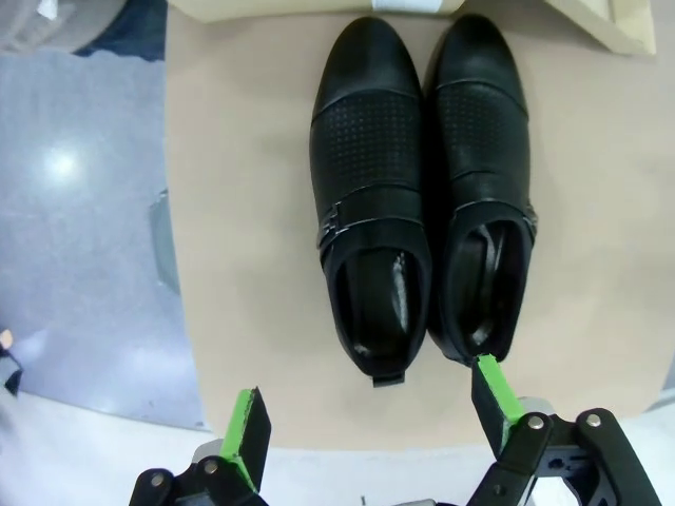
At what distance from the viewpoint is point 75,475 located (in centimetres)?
178.9

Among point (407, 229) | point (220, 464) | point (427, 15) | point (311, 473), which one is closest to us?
point (220, 464)

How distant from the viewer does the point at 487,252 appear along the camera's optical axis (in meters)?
0.25

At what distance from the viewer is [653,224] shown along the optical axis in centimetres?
31.8

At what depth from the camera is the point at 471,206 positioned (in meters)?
0.23

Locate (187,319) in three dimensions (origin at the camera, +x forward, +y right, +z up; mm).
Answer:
(367, -155, -61)

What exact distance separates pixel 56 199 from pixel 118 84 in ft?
1.84

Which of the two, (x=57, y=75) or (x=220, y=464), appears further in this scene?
(x=57, y=75)

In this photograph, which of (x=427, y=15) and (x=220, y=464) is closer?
(x=220, y=464)

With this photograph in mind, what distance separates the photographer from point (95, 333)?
147.4 cm

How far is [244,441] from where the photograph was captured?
111 millimetres

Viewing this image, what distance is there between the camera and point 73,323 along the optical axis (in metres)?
1.47

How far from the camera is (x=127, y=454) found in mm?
1699

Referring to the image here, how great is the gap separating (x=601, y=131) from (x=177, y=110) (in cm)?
39.8

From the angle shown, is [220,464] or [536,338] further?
[536,338]

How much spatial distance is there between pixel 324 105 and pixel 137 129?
3.939 feet

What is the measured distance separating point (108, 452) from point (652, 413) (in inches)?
113.17

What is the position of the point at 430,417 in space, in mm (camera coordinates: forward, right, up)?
(393, 101, -176)

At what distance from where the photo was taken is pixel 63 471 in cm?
177.2

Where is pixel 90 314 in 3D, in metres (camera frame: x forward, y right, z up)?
(1.442, -1.107, -0.245)

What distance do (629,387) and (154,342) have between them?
1.58 m

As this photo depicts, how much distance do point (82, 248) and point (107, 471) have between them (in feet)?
4.73

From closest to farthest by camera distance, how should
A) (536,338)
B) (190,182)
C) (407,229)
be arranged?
(407,229) < (190,182) < (536,338)
